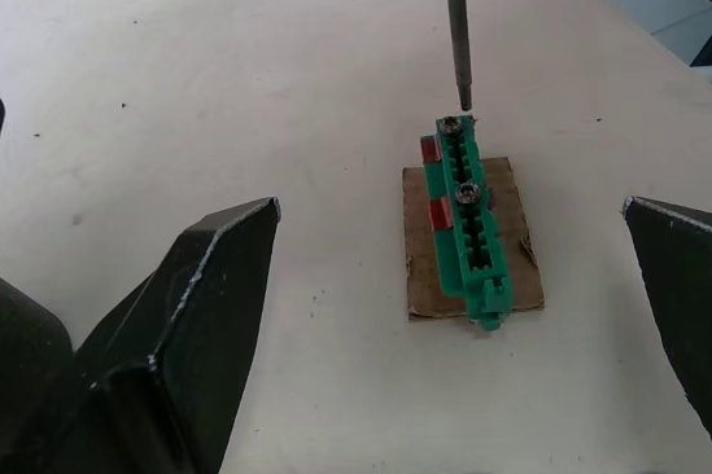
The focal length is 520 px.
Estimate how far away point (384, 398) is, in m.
0.095
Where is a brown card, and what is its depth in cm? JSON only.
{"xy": [427, 301], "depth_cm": 10.5}
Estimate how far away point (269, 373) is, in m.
0.101
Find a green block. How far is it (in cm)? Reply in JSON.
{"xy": [472, 268], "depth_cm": 9.7}
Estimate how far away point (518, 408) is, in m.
0.091
